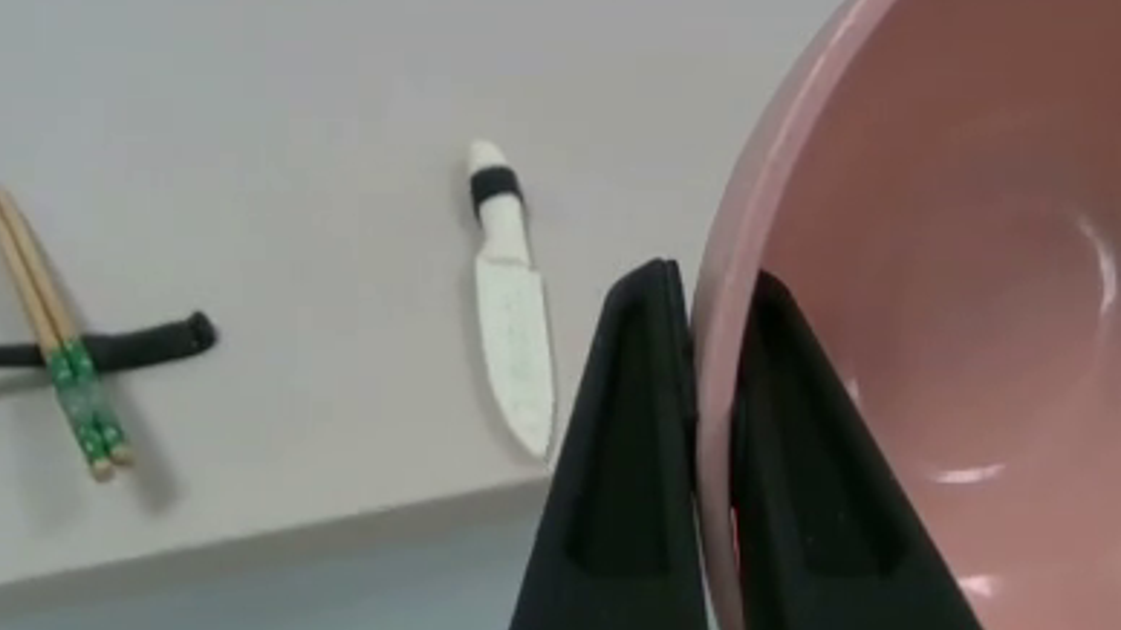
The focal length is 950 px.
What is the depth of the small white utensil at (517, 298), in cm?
41.3
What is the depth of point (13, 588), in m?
0.30
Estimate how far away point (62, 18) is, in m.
0.60
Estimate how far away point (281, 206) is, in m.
0.46
